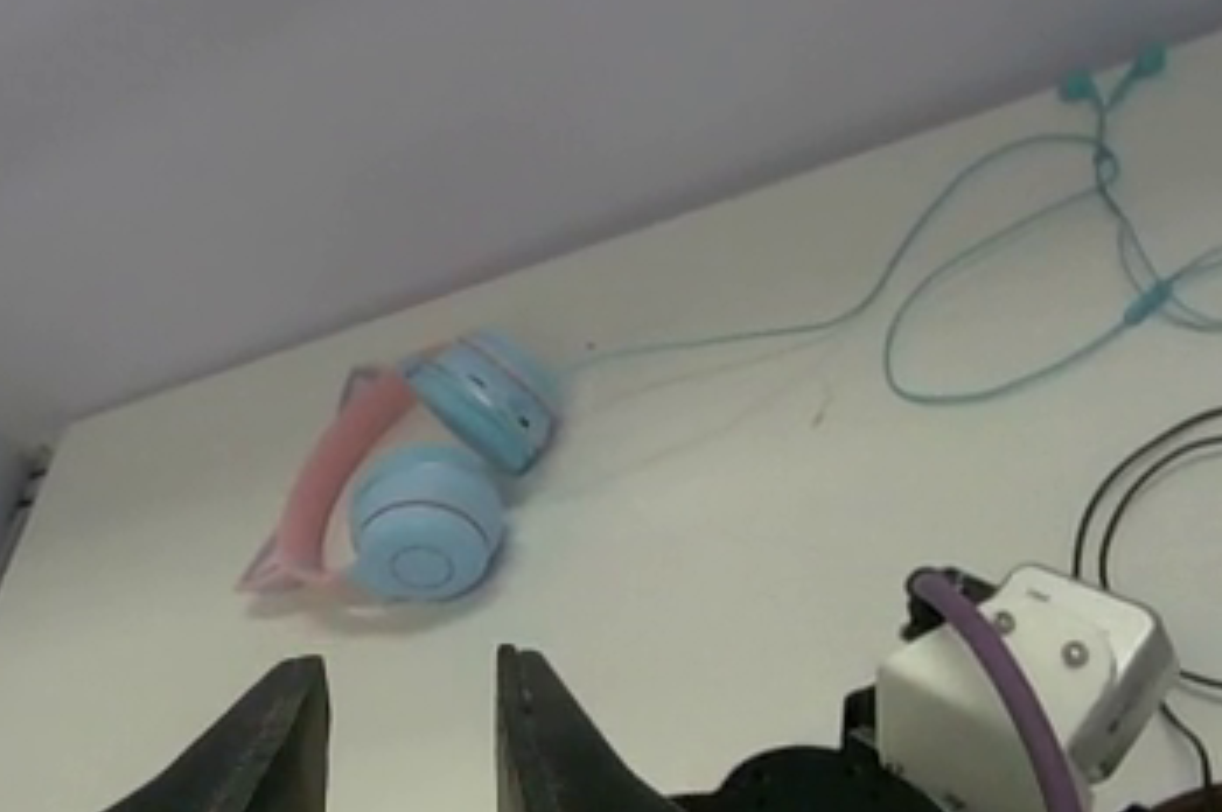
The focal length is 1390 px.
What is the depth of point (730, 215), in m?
0.817
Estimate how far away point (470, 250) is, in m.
0.904
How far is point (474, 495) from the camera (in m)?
0.717
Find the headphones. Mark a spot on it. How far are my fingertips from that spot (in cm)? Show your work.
Where the fingertips would meet: pixel (409, 679), depth ≈ 14.9 cm
Headphones: pixel (425, 505), depth ≈ 71.0 cm
Ahead = object depth − fingertip depth = 71.0 − 14.9 = 56.1 cm
Right of the fingertips ≈ -1.2 cm
Down from the fingertips ≈ -1.6 cm
Total distance = √(ahead² + right² + down²) = √(56.1² + (-1.2)² + (-1.6)²) = 56.1 cm
